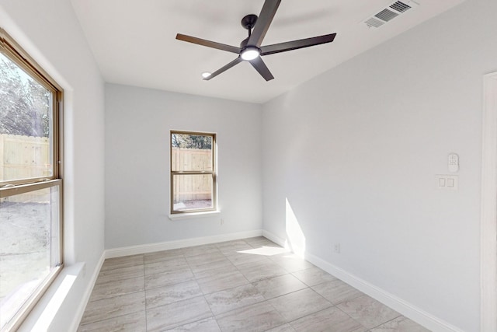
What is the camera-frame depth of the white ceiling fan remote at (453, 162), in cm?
186.7
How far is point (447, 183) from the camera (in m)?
1.913
